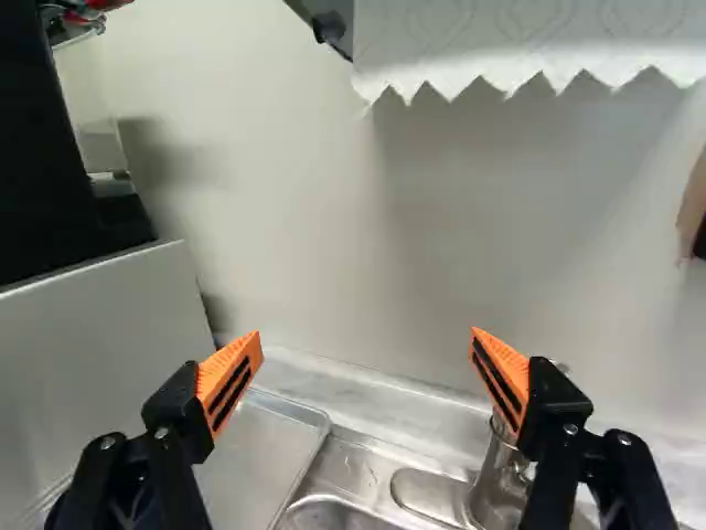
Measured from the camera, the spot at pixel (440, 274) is 14 inches away.
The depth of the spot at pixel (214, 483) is 15 inches.
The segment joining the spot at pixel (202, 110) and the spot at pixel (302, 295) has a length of 13 inches.
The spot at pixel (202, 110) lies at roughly 15 inches from the camera.
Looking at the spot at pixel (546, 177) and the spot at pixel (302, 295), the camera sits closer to the spot at pixel (546, 177).
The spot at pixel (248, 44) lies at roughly 13 inches from the camera.
